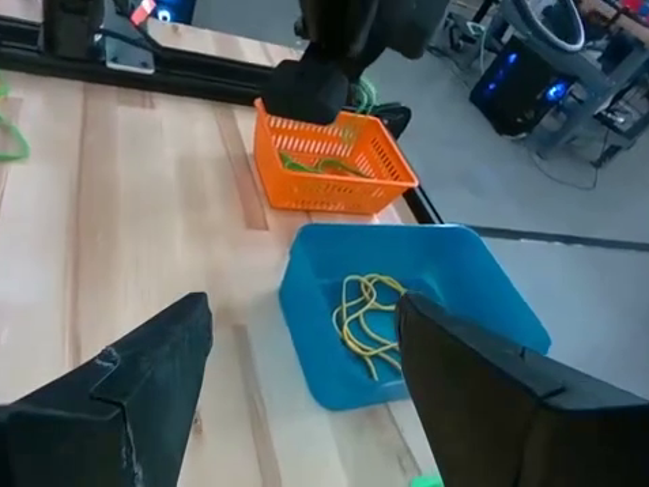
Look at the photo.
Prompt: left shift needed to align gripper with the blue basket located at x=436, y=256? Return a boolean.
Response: false

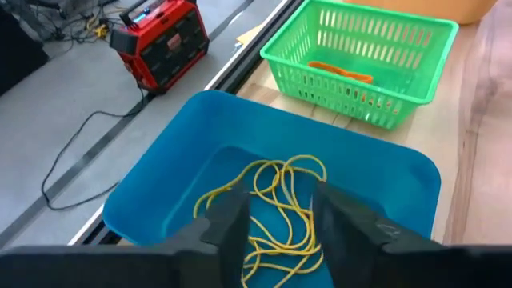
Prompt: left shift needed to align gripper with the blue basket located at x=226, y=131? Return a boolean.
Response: true

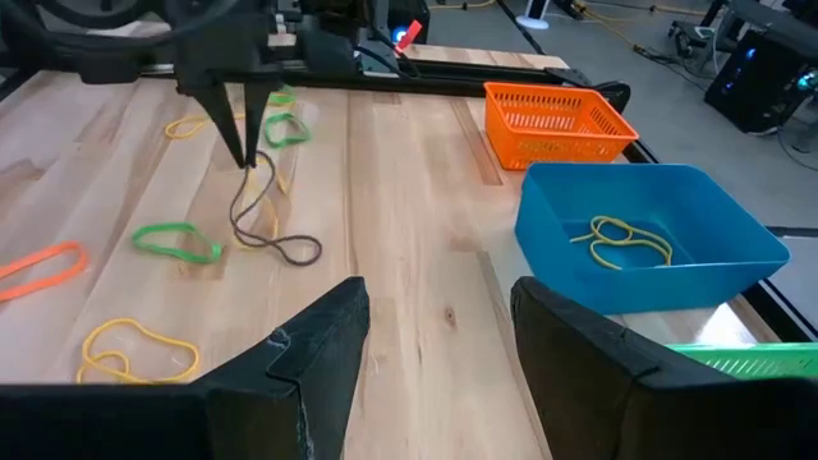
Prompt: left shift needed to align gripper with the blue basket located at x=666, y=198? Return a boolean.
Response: false

